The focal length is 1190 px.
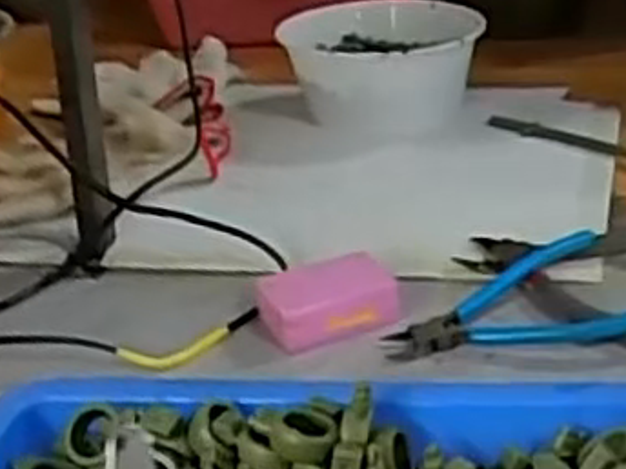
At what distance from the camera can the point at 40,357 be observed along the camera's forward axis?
27.93 inches

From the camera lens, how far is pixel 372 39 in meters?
1.084

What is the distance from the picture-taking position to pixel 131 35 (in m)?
1.340

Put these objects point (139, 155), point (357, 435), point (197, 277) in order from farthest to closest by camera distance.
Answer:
1. point (139, 155)
2. point (197, 277)
3. point (357, 435)

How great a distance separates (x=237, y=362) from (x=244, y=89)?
46.8cm

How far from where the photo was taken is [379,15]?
106.7 centimetres

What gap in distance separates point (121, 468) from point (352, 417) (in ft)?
0.816

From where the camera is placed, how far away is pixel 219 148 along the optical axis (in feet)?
3.090

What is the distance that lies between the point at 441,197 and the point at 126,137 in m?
0.276

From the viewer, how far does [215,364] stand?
2.275 ft

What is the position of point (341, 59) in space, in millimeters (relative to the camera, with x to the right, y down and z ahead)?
(22, -136, 924)

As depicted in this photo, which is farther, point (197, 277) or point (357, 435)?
point (197, 277)

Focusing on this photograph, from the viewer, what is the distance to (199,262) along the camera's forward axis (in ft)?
2.646

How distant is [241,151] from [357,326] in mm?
295

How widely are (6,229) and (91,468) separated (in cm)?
40.1

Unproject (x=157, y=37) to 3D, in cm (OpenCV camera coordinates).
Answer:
(-17.0, -21.7, 132.1)

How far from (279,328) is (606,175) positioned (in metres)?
0.294

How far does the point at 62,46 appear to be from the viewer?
2.645ft

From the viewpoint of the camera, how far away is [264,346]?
2.302 ft

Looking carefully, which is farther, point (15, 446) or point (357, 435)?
point (15, 446)

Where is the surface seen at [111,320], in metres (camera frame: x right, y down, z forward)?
(-0.124, 0.054, 0.749)

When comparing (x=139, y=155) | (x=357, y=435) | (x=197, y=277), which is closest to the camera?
(x=357, y=435)
